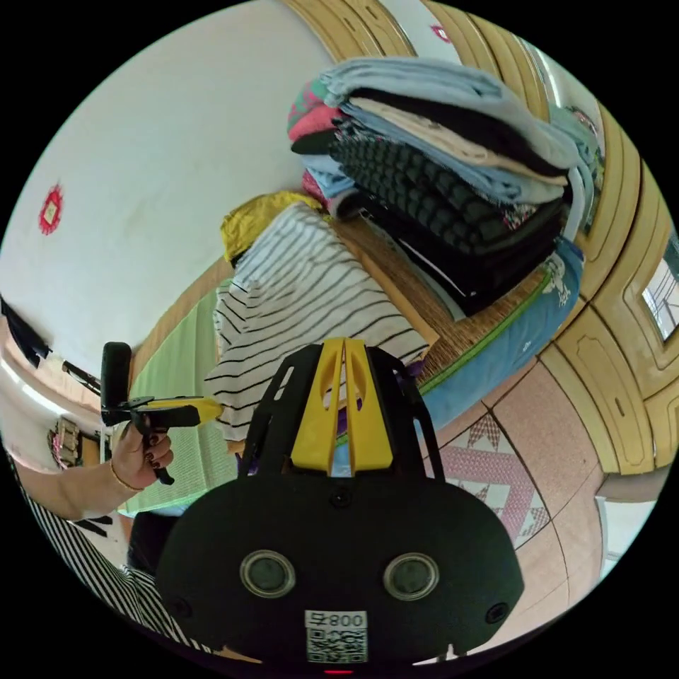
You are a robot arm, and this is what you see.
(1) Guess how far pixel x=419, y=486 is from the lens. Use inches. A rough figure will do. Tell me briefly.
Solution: I'd say 2 inches.
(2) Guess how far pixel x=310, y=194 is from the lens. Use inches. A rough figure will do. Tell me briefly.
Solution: I'd say 28 inches.
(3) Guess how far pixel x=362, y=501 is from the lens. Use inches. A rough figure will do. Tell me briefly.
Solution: I'd say 2 inches.
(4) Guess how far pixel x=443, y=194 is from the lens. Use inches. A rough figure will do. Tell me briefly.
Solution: I'd say 8 inches.
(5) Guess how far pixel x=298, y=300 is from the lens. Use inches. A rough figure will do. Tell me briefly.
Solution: I'd say 13 inches.
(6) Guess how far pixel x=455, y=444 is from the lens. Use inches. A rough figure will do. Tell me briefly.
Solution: I'd say 26 inches.
